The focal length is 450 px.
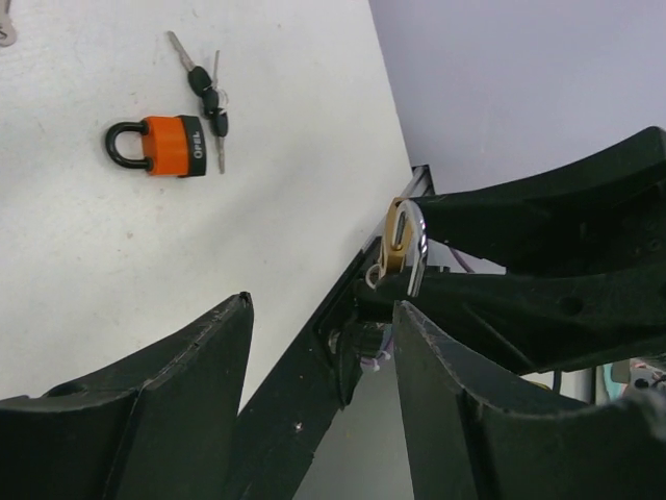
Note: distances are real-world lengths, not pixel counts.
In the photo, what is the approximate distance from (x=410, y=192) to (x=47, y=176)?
1.802ft

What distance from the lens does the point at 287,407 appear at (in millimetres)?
463

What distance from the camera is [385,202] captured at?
2.157ft

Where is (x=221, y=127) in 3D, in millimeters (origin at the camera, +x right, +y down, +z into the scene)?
(-95, -104, 384)

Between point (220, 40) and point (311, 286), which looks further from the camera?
point (311, 286)

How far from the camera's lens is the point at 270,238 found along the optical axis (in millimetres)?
449

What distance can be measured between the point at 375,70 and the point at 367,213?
0.203 meters

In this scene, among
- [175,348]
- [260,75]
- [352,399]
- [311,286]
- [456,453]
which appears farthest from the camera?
[352,399]

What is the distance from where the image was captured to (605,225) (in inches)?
7.85

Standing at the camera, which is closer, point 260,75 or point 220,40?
point 220,40

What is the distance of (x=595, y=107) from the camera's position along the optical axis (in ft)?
2.031

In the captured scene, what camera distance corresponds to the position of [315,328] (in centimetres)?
50.8

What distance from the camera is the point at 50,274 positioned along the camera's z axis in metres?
0.277

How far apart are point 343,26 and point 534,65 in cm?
27.3

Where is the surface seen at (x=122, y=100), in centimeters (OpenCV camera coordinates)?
(-14.8, -10.5, 31.7)

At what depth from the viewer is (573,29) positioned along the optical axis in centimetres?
58.0

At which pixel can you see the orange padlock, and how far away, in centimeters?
(170, 146), 32.6 centimeters

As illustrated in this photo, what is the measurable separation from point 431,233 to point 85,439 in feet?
0.647
